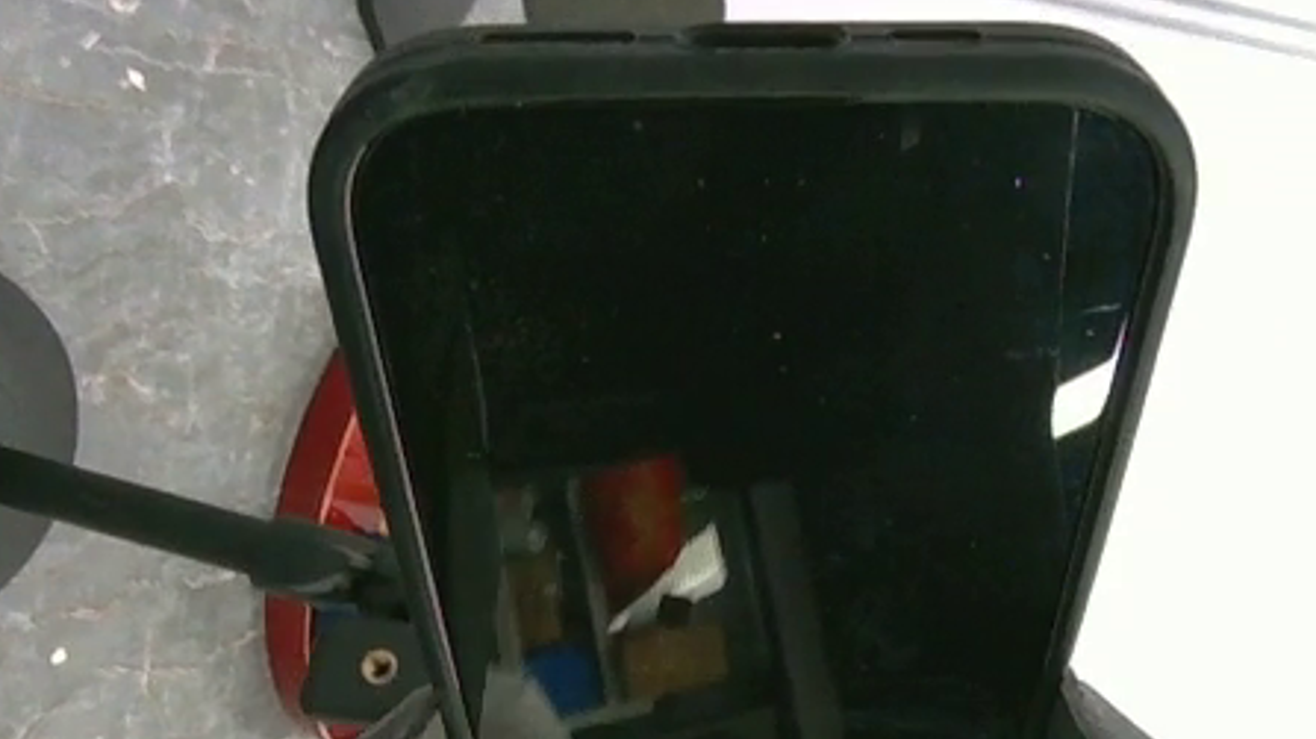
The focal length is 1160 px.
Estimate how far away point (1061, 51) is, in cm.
9.0
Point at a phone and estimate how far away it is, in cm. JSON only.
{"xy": [746, 331], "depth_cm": 10.4}
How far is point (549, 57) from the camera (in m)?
0.087
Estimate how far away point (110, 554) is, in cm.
42.8
